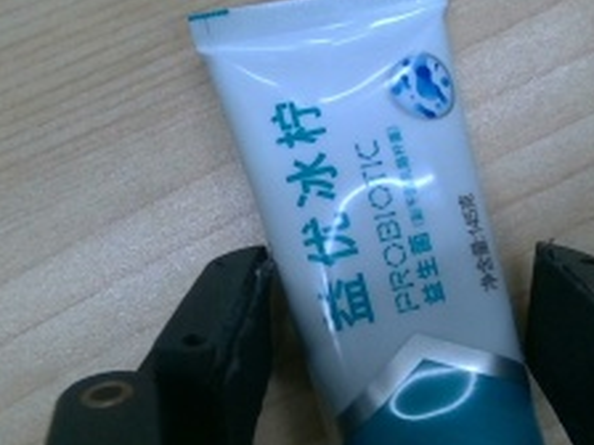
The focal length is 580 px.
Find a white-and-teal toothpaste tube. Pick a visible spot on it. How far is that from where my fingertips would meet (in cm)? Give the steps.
Where the fingertips would meet: pixel (391, 295), depth ≈ 11.4 cm
White-and-teal toothpaste tube: pixel (332, 70), depth ≈ 9.7 cm
Ahead = object depth − fingertip depth = 9.7 − 11.4 = -1.7 cm
Right of the fingertips ≈ -1.1 cm
Down from the fingertips ≈ -3.9 cm
Distance = √(ahead² + right² + down²) = √((-1.7)² + (-1.1)² + (-3.9)²) = 4.4 cm
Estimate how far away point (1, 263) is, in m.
0.111
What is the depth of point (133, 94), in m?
0.111
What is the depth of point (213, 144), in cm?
11.1
